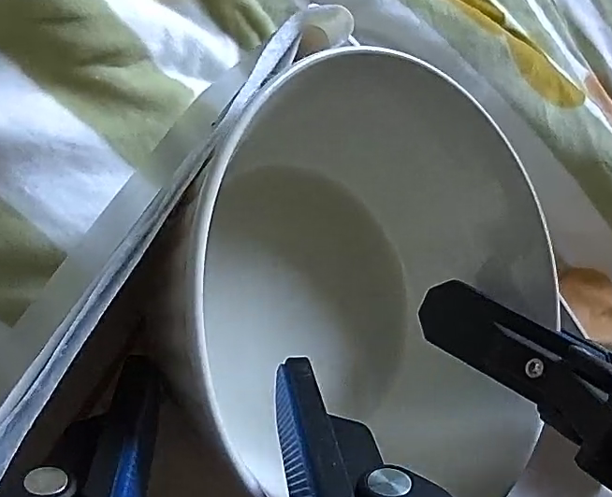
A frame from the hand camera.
Could you tell me how far apart point (604, 275) and point (483, 161) really are?
1: 14 centimeters 2: 60 centimeters 3: 122 centimeters 4: 29 centimeters
2
How much distance separates the camera from point (215, 293)?
1: 15 centimeters 2: 8 centimeters 3: 26 centimeters
1
How far does the camera sit from point (604, 275)?
1: 130 centimeters 2: 65 centimeters
2
Tell me whether point (327, 59) is closer to the camera than point (430, 236).
1: No 2: Yes
2
Distance from point (47, 376) to point (327, 59)?
1: 17 centimeters 2: 8 centimeters
2
Based on this photo, what's the distance between point (430, 236) and point (221, 372)?
1: 7 centimeters 2: 11 centimeters
1
Which is nearer to us in this shot, point (47, 376) or point (483, 161)?
1: point (483, 161) 2: point (47, 376)
2
